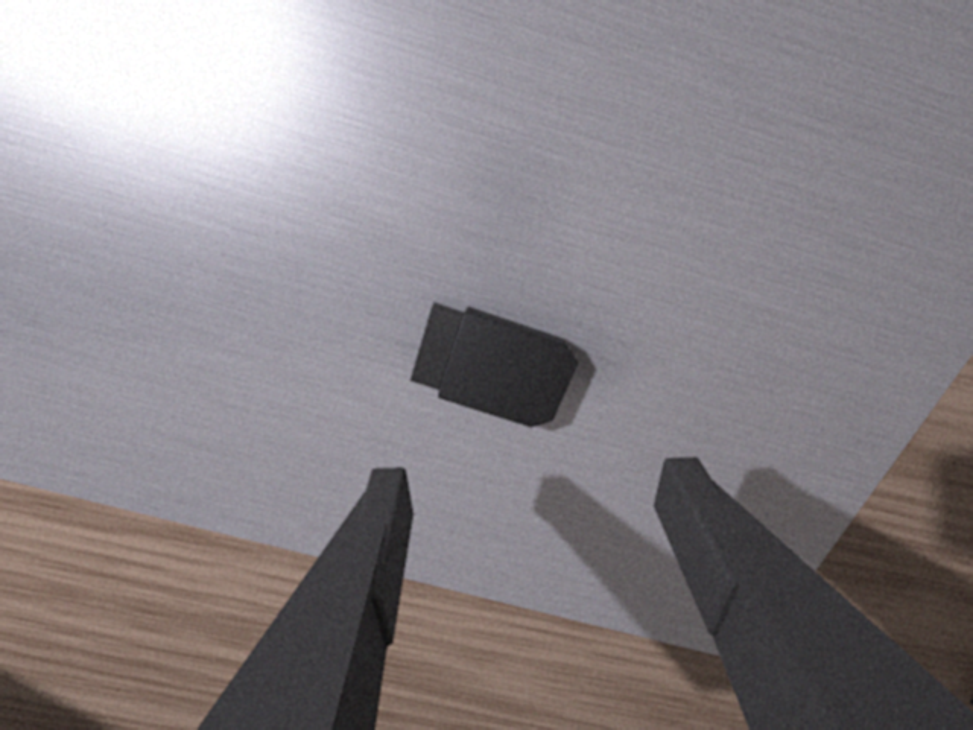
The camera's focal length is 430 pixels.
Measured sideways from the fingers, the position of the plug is 0.009 m left.
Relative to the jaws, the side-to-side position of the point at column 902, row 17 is 0.091 m right.
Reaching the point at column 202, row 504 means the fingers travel 0.119 m left, 0.049 m down and 0.039 m forward.
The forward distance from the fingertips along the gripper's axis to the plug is 0.037 m.
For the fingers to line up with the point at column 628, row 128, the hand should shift 0.027 m right.
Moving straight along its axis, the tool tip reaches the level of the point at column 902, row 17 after 0.057 m.
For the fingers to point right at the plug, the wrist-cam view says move up.
